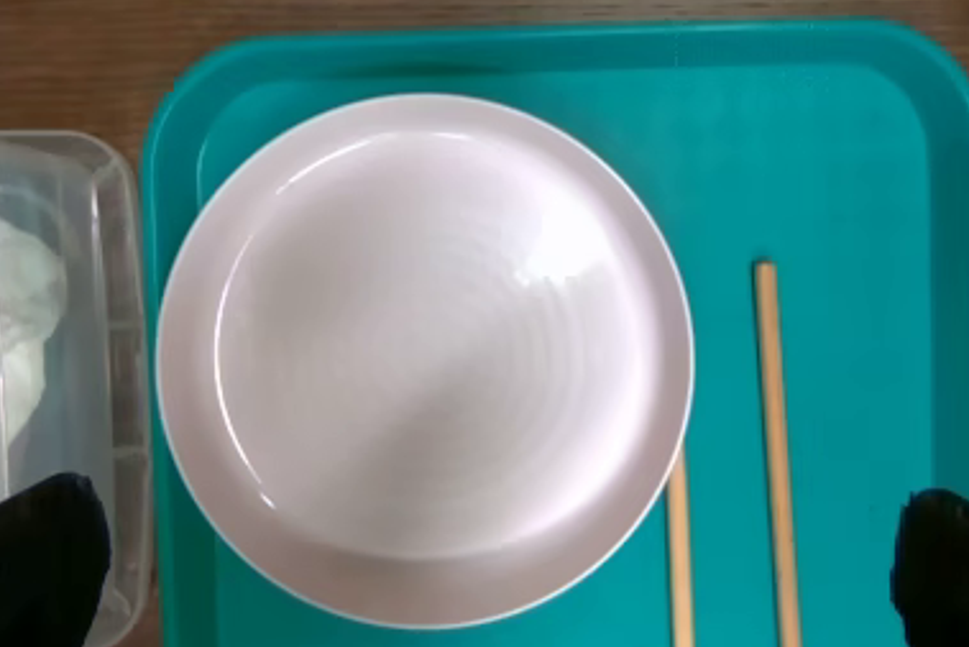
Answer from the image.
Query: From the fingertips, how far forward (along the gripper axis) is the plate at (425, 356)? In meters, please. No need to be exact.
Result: 0.18 meters
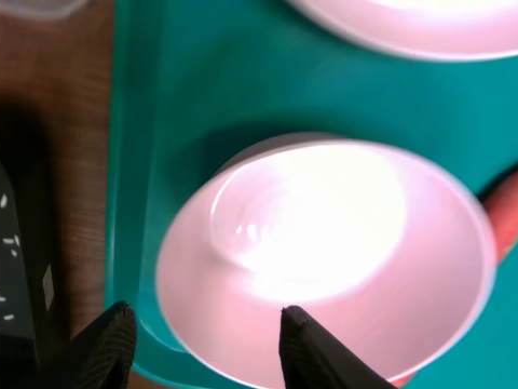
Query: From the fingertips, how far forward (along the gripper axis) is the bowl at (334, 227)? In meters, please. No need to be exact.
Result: 0.06 meters
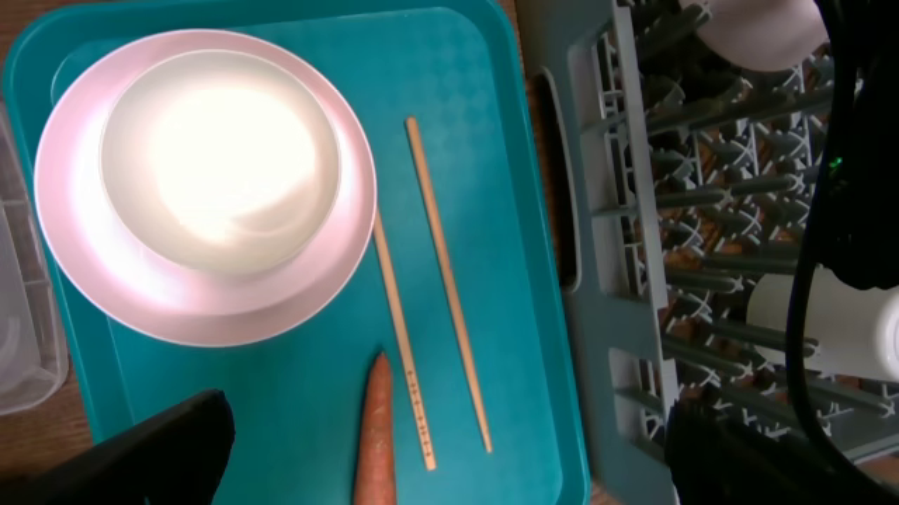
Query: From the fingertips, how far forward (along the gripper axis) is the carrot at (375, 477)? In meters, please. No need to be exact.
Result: 0.13 meters
